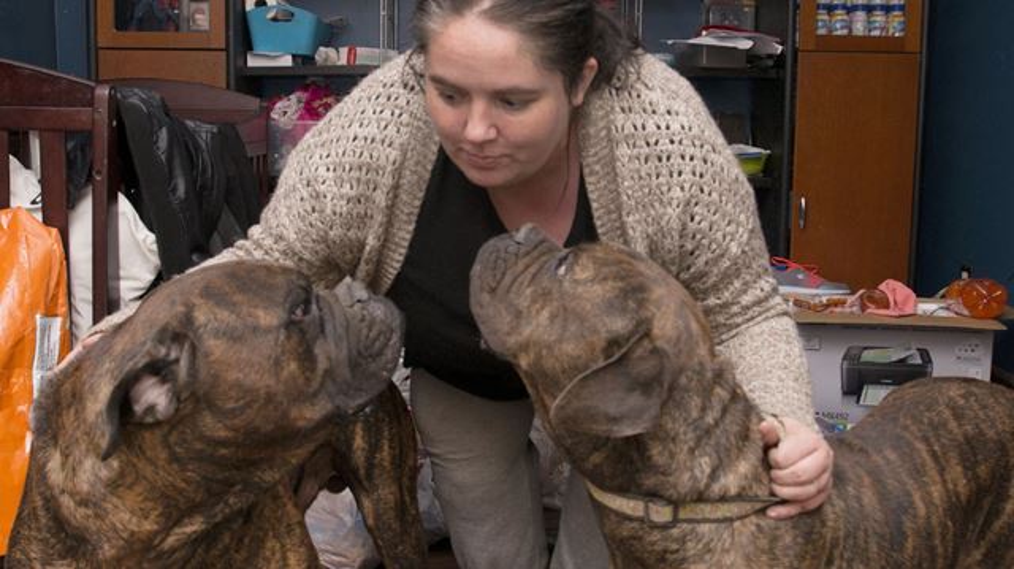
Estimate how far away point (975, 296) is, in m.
4.805
